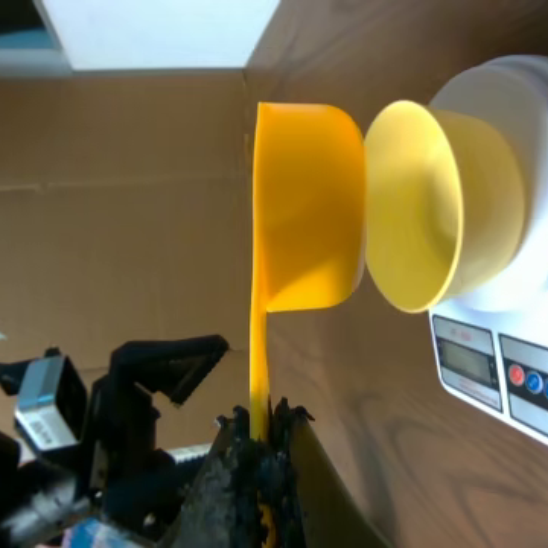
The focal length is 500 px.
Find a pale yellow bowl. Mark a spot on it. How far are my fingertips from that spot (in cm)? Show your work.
Where the fingertips would meet: pixel (248, 452), depth ≈ 9.5 cm
Pale yellow bowl: pixel (417, 172), depth ≈ 32.3 cm
Forward = object depth − fingertip depth = 32.3 − 9.5 = 22.8 cm
Right of the fingertips ≈ 11.0 cm
Down from the fingertips ≈ -9.9 cm
Total distance = √(forward² + right² + down²) = √(22.8² + 11.0² + (-9.9)²) = 27.2 cm
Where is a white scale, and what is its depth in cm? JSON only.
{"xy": [530, 334], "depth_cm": 27.3}
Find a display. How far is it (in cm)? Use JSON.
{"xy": [469, 363], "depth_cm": 33.7}
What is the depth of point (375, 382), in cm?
53.5
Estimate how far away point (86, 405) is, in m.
0.323
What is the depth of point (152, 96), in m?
1.010
